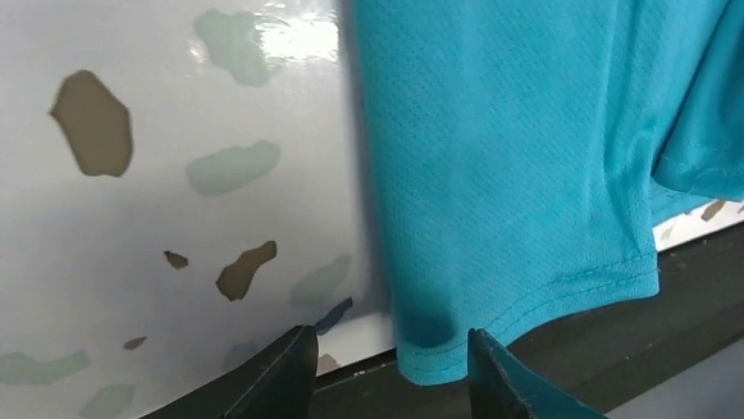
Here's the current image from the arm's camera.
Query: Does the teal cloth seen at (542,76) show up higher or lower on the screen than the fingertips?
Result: higher
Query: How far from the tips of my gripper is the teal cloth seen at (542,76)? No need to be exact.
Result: 0.09 metres
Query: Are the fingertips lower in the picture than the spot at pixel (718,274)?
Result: yes
